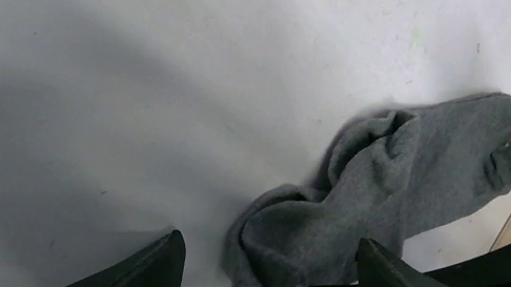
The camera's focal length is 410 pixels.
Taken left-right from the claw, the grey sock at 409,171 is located 0.07 m right.
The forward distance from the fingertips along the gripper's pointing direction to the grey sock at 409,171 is 0.06 m.
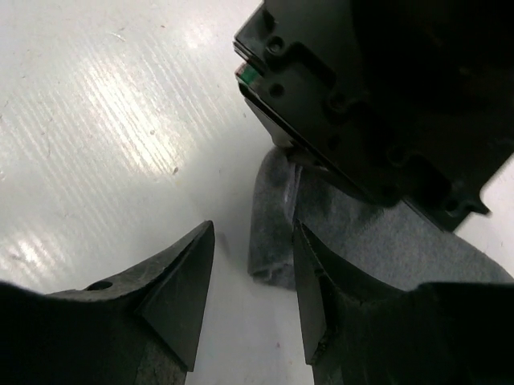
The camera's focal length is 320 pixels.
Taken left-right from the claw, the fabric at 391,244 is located 0.09 m right.
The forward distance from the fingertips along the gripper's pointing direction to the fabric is 0.02 m.
